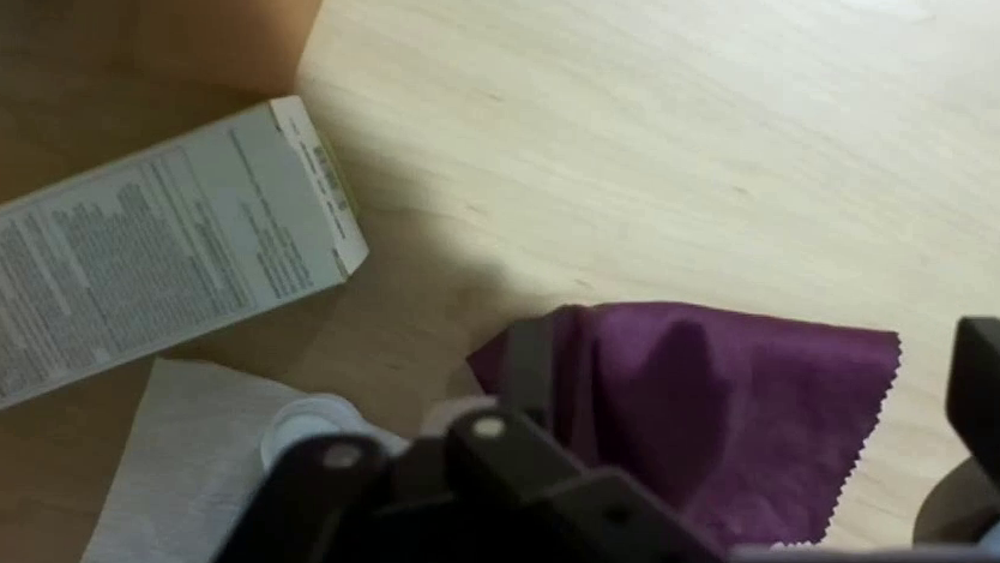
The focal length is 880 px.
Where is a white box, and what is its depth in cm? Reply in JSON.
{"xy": [130, 263], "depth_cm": 23.3}
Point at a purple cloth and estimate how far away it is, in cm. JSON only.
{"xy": [770, 411], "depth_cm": 27.7}
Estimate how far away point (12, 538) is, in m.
0.29
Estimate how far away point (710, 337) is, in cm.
27.0
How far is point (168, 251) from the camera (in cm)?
23.3
